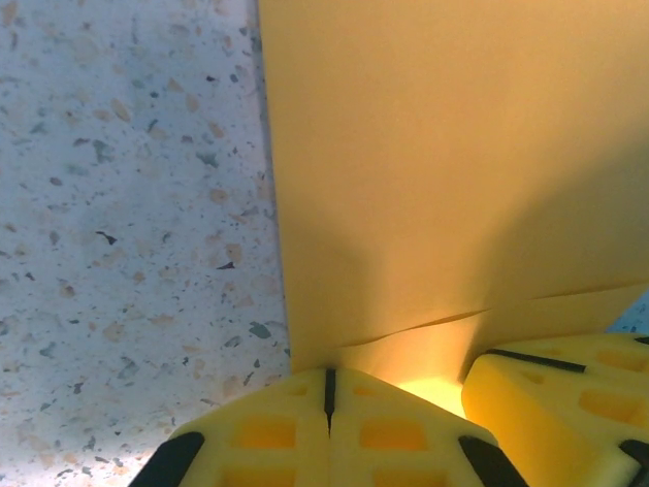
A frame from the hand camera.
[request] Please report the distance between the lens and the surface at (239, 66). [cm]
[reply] Around 6.7 cm.
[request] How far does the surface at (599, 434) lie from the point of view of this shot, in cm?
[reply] Around 6.6 cm.
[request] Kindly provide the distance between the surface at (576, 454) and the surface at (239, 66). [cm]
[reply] Around 8.6 cm.
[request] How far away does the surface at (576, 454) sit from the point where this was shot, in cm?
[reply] Around 6.6 cm.
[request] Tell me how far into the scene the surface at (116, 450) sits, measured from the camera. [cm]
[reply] Around 8.6 cm.
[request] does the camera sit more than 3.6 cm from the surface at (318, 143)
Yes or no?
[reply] Yes.
